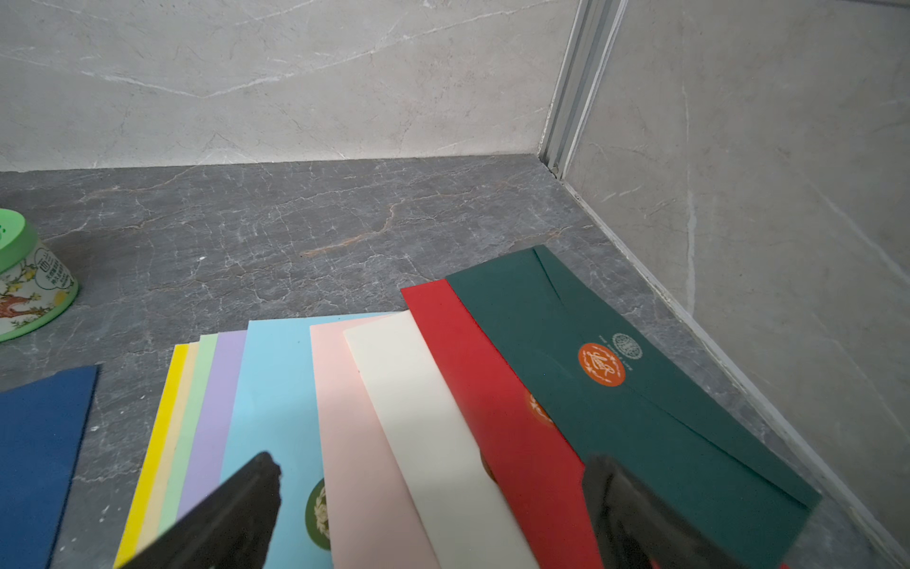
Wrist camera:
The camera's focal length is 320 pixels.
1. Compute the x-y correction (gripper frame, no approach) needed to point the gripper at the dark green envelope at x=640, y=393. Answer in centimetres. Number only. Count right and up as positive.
13.3, -6.8
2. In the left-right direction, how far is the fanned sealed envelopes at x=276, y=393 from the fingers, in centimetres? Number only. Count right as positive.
-10.1
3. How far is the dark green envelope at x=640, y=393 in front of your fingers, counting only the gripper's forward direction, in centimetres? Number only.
10.0
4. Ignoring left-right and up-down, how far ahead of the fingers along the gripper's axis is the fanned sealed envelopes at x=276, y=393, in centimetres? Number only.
8.3
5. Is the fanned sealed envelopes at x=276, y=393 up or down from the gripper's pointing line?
down
